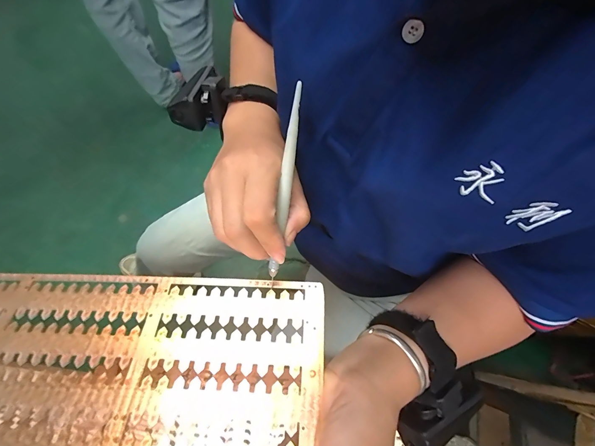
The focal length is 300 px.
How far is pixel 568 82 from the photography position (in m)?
0.137

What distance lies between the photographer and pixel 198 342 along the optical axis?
21.6 cm

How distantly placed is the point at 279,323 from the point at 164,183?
975 millimetres

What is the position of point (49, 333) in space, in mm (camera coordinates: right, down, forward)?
(-186, 83, 224)

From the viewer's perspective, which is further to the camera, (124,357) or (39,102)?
(39,102)

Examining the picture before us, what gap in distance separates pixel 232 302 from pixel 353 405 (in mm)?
112

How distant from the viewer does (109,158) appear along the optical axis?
1252 mm

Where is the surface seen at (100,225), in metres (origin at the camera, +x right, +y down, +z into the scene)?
(-0.737, 0.010, 1.126)

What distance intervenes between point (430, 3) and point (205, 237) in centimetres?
47.7

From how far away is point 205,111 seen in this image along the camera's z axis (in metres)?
0.281

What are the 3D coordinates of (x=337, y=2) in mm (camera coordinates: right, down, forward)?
(25, -138, 190)

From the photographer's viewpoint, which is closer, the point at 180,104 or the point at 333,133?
the point at 333,133

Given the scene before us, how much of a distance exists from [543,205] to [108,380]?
29.6 cm

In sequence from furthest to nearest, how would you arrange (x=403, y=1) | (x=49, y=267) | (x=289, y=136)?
(x=49, y=267) > (x=289, y=136) > (x=403, y=1)

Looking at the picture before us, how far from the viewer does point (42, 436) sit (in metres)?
0.186

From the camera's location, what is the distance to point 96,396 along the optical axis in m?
0.197

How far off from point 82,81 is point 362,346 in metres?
1.446

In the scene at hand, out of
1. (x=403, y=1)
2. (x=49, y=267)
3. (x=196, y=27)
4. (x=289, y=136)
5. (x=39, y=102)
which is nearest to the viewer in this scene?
(x=403, y=1)

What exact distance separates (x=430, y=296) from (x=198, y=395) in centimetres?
19.8

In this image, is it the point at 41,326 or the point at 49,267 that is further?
the point at 49,267

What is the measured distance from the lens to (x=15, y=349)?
8.62 inches

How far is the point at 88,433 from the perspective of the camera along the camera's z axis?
185 mm

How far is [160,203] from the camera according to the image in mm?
1036
